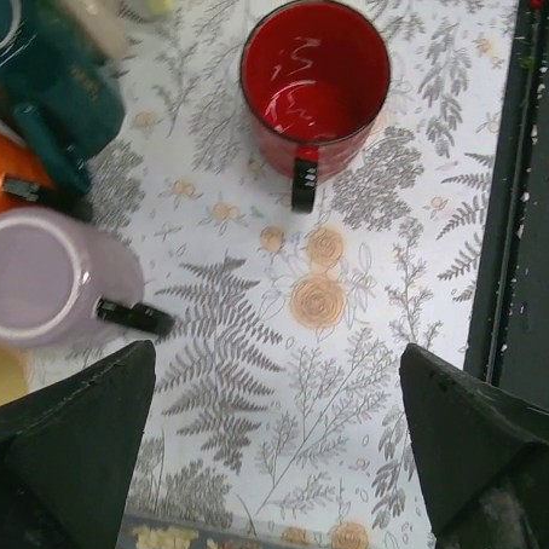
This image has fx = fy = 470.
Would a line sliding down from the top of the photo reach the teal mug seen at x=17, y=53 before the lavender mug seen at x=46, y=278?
Yes
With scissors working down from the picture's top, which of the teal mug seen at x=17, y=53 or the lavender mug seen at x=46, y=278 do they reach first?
The teal mug
